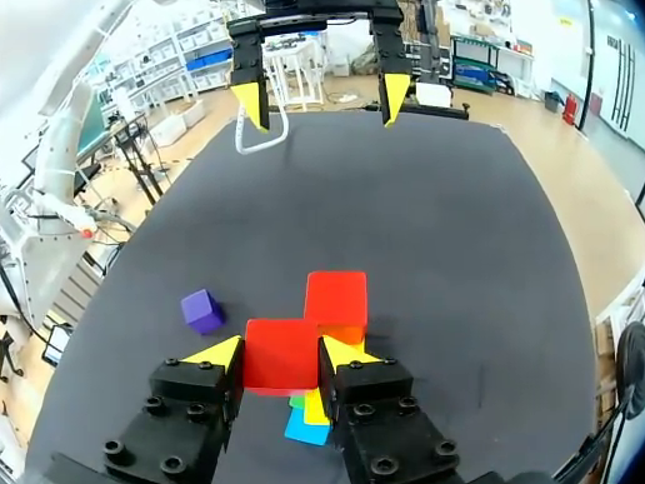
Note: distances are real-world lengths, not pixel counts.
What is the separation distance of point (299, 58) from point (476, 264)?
2.135m

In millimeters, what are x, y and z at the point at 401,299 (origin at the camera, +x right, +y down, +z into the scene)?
(79, 56, 250)

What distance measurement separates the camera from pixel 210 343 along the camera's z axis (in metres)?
0.234

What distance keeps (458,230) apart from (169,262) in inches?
14.75

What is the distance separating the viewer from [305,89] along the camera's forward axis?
278.4 cm

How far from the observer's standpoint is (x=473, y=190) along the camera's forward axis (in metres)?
0.342

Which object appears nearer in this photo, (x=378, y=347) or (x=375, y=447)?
(x=375, y=447)

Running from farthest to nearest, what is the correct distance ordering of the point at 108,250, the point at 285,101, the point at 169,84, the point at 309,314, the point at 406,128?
the point at 169,84 > the point at 285,101 > the point at 108,250 > the point at 406,128 > the point at 309,314

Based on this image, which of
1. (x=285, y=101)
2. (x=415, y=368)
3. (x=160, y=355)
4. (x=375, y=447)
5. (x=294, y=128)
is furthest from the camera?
(x=285, y=101)

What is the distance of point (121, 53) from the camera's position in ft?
8.652

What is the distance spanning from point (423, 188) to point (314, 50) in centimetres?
302.1

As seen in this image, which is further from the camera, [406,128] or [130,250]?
[406,128]

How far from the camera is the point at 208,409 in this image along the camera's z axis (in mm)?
58

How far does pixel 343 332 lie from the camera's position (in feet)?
0.394

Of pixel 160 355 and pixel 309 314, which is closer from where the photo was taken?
pixel 309 314

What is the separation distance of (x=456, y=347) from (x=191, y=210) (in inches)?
15.61

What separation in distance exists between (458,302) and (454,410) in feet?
0.355

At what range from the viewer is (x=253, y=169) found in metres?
0.427

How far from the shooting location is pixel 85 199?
1.942 meters

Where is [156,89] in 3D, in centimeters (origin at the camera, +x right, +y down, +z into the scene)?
(-269.8, -262.3, 325.9)

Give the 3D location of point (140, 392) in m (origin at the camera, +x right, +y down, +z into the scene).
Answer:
(-0.184, 0.159, 0.194)

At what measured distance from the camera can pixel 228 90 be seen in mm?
3501

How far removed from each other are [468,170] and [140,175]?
63.61 inches
